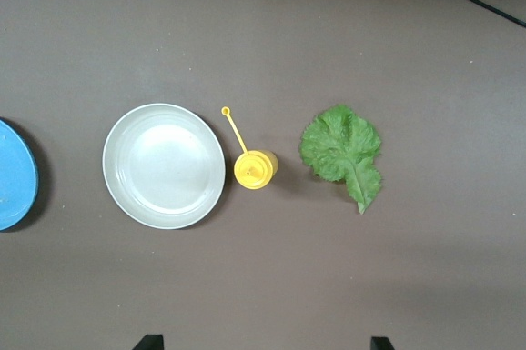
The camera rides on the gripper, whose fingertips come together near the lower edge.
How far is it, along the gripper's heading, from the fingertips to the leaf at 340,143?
40.0 centimeters
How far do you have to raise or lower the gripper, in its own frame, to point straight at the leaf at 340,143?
up 12.9 centimeters
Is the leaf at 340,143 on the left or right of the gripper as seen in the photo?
right
